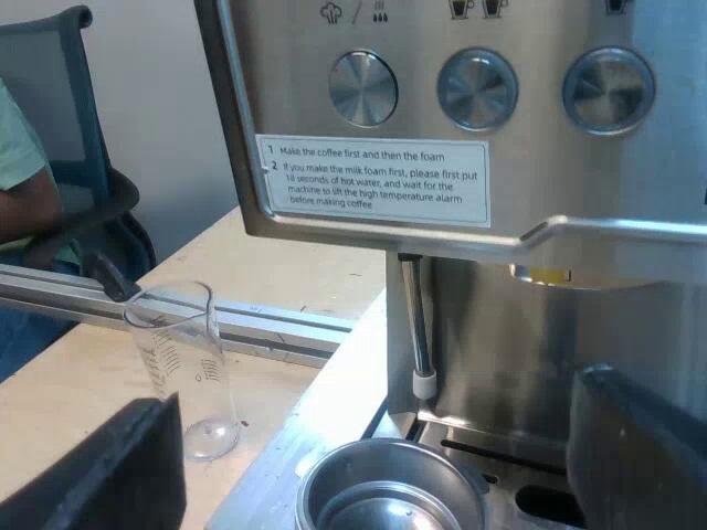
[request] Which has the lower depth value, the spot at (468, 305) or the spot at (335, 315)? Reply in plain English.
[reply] It's the spot at (468, 305).
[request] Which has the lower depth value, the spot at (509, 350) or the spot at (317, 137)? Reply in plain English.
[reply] It's the spot at (317, 137).
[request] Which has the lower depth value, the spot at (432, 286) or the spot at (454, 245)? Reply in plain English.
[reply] It's the spot at (454, 245).
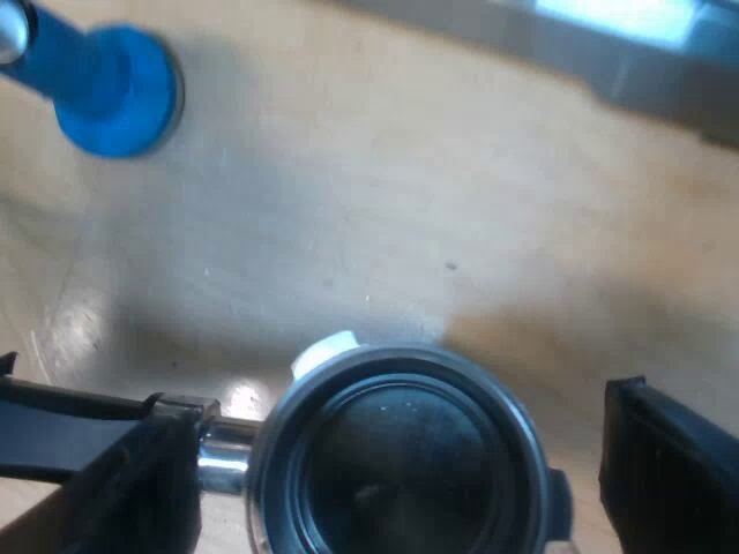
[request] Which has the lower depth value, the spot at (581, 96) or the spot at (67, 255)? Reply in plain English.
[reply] It's the spot at (581, 96).
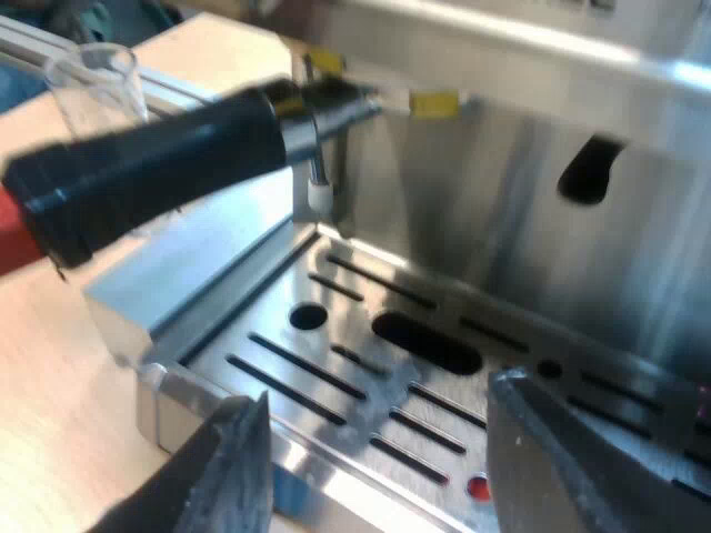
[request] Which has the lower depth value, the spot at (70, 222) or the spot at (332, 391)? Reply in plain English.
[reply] It's the spot at (70, 222).
